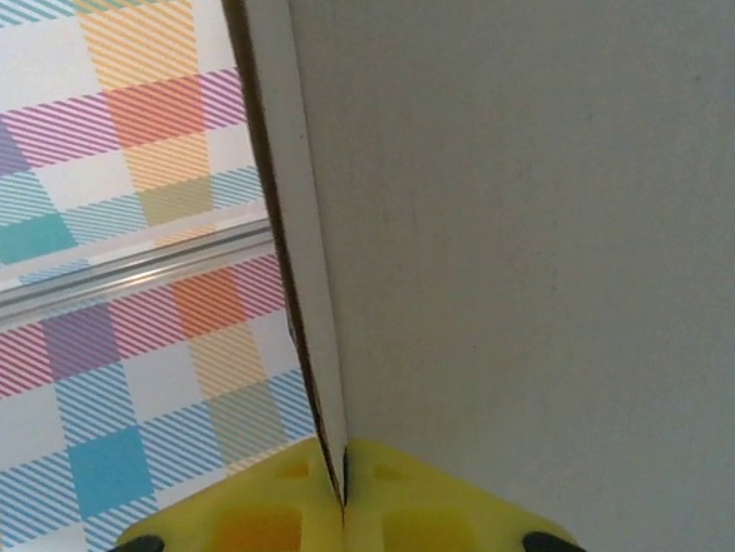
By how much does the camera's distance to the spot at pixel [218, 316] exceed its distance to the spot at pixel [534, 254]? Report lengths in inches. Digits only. 26.8
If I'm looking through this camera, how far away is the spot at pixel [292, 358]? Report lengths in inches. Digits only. 31.6
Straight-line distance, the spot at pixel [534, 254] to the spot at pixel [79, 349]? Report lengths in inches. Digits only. 30.0
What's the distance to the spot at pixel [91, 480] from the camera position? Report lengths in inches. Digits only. 27.5
